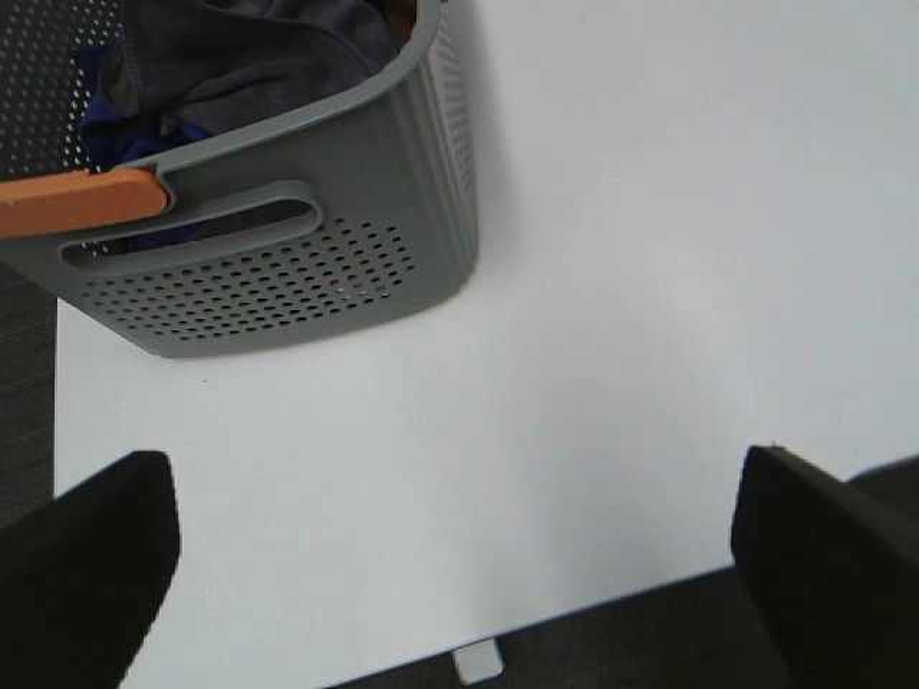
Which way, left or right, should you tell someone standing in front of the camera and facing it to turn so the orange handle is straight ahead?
right

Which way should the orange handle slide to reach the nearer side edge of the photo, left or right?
left

